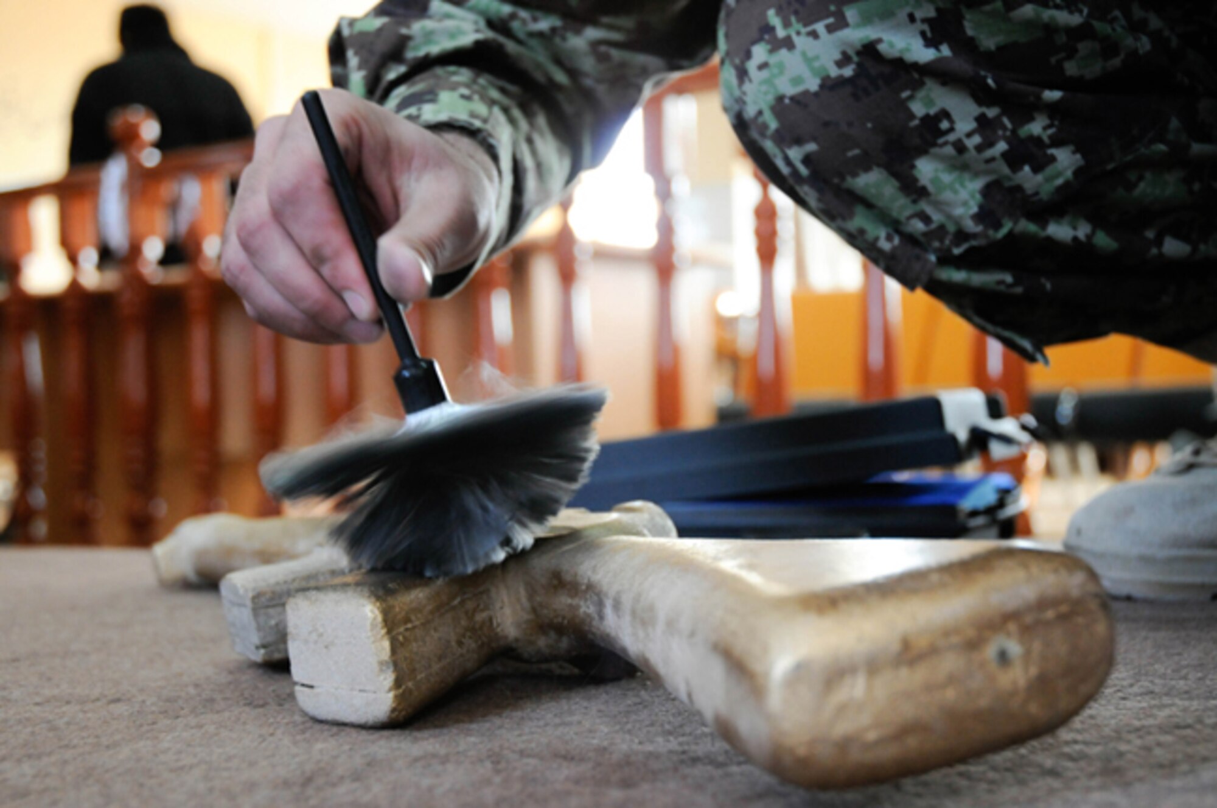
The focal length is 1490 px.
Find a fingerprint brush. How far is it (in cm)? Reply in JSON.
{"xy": [439, 449], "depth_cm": 59.1}
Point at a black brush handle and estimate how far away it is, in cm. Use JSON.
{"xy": [412, 365], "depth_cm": 62.6}
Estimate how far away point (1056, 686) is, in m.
0.520
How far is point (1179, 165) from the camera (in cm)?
74.7
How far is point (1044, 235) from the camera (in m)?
0.755
